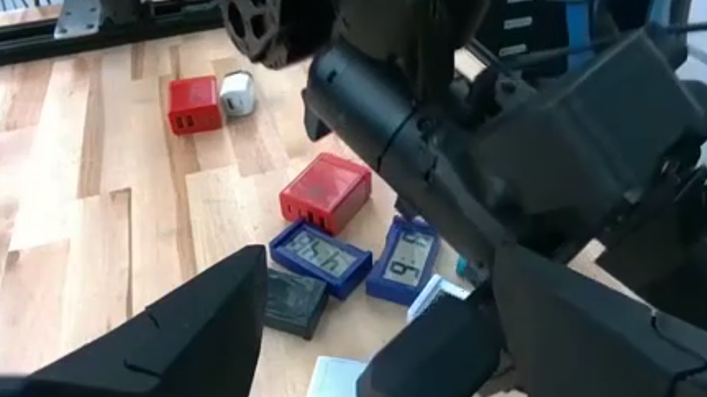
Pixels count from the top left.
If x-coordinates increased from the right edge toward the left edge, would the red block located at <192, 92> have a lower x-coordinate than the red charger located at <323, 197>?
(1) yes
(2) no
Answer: 2
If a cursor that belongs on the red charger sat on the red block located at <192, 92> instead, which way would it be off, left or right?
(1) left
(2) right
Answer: 1
